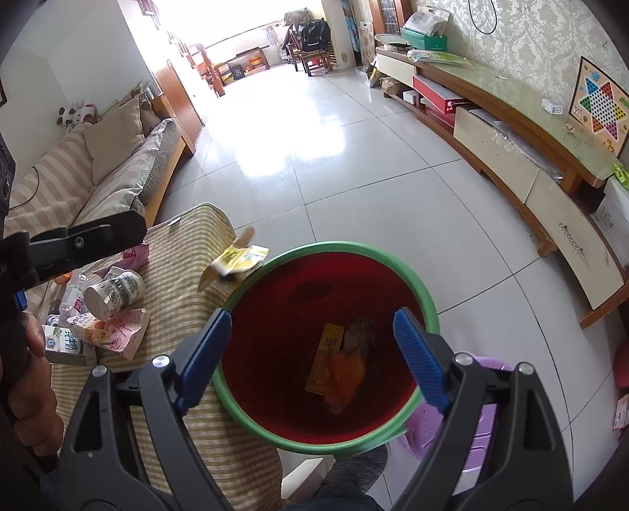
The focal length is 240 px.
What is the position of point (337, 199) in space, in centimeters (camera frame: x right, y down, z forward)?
(9.8, -18.7, 95.5)

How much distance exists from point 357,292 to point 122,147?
1.599m

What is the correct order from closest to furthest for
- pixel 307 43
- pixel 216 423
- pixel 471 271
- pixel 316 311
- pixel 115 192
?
pixel 216 423 < pixel 316 311 < pixel 471 271 < pixel 115 192 < pixel 307 43

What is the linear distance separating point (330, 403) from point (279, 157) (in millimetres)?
1212

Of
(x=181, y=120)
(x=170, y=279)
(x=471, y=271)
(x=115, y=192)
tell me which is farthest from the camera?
(x=181, y=120)

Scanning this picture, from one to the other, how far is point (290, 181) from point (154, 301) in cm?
91.5

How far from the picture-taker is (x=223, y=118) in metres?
2.043

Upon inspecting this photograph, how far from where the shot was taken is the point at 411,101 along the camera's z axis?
3.814 feet

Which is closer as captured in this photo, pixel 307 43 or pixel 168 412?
pixel 168 412

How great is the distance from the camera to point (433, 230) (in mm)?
765

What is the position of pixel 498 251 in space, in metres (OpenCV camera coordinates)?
(0.631, 0.018, 0.645)

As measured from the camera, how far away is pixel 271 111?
179.0 centimetres

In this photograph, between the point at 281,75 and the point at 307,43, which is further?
the point at 281,75

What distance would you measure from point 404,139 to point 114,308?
1.321 m

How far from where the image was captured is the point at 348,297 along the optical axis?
358mm

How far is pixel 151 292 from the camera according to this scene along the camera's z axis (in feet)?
0.982

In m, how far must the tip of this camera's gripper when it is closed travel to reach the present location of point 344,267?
0.187

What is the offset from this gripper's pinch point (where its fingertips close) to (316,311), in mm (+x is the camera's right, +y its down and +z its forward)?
(4, 71, 261)

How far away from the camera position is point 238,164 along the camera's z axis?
1.349 meters

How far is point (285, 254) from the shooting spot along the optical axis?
0.306 metres

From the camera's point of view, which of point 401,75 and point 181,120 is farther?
point 181,120

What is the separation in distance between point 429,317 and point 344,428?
18.1 centimetres

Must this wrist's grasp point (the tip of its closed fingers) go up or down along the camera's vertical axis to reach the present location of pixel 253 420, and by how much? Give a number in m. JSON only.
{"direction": "down", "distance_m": 0.134}

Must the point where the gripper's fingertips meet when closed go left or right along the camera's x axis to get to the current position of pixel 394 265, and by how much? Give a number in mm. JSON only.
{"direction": "right", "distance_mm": 87}

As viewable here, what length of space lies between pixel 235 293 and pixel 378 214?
69.2cm

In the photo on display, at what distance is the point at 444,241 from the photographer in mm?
729

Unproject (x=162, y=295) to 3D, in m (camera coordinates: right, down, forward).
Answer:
(-0.212, 0.069, 0.290)
